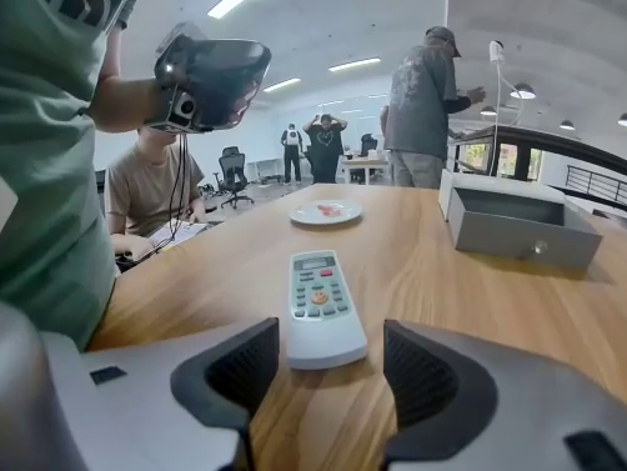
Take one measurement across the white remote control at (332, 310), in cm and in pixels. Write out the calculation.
Real size ≈ 5.6 cm
Opposite edges: (290, 310), (355, 310)
Size in the image = 355 - 290 = 65 px
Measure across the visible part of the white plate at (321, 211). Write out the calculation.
Real size ≈ 14.7 cm
Opposite edges: (290, 212), (361, 212)
Size in the image = 361 - 290 = 71 px
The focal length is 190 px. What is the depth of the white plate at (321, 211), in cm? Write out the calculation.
Distance = focal length × real size / size in the image = 190 × 14.7 / 71 = 39.3 cm
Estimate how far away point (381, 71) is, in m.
4.060
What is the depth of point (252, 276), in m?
0.214
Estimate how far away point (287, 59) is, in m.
4.092
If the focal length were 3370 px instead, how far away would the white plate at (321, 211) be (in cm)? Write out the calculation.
Distance = focal length × real size / size in the image = 3370 × 14.7 / 71 = 697.7 cm
